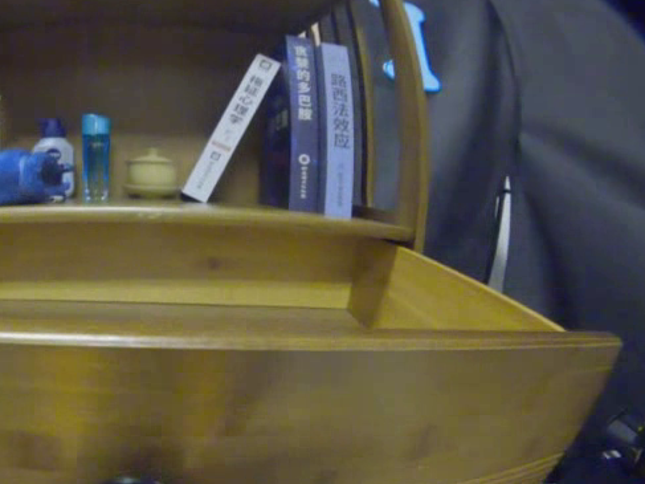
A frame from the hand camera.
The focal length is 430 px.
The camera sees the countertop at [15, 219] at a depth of 28.6 cm.
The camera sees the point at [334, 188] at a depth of 51.1 cm.
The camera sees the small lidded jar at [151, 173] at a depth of 54.1 cm.
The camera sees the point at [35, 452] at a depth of 10.4 cm.
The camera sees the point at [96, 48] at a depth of 58.4 cm.
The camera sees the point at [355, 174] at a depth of 53.6 cm.
